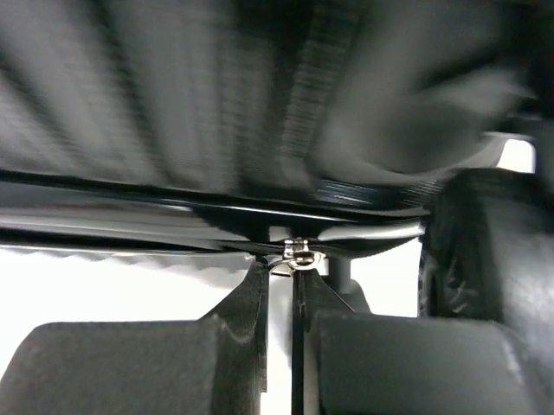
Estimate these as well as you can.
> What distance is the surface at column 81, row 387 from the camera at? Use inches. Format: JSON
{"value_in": 1.2}
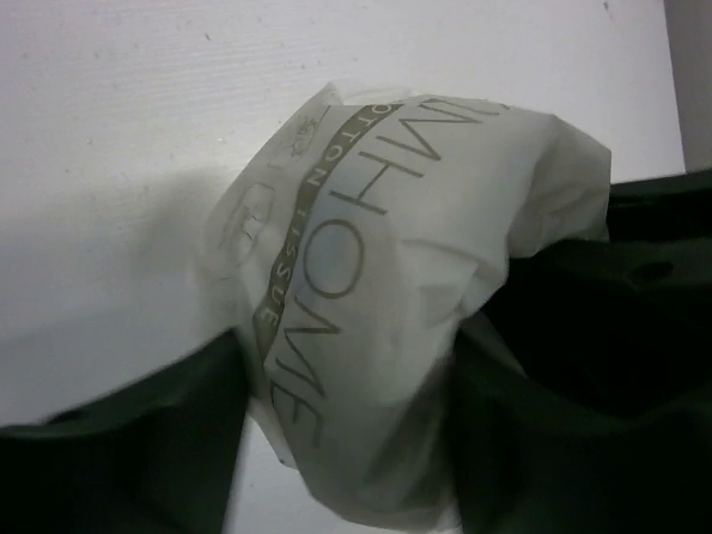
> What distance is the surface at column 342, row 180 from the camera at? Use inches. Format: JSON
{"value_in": 4.1}
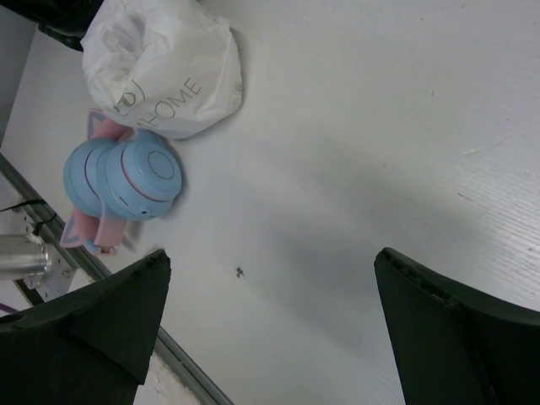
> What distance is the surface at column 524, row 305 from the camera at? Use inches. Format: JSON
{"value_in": 8.5}
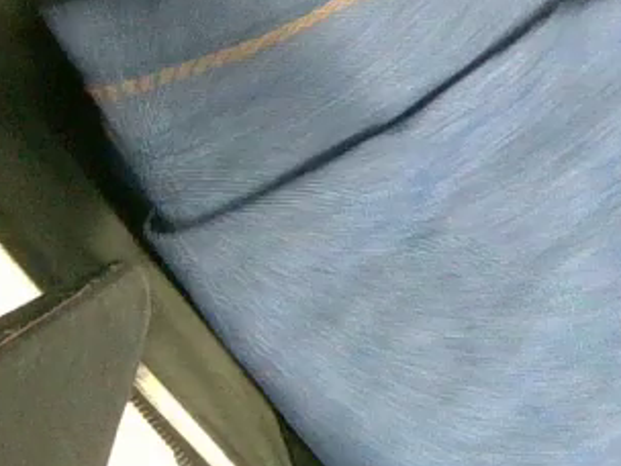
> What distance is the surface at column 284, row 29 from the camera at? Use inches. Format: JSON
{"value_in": 7.6}
